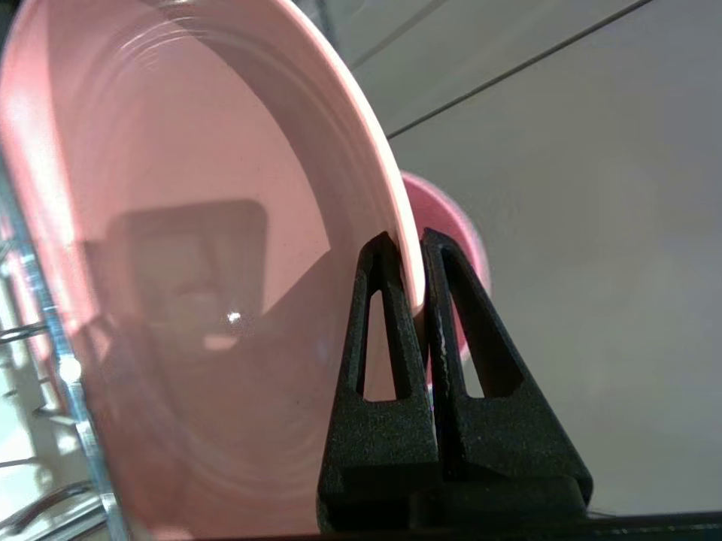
depth at the point at (588, 245):
310 mm
the point at (623, 443) depth from viewpoint:
316 mm
range to the point at (562, 34):
297 mm
the point at (562, 34) ↔ the point at (623, 443) distance:
266 mm
sensor-to-point at (467, 24) distance:
343 mm
camera range to the point at (650, 258):
285 mm
estimated depth of the point at (595, 37):
284 mm
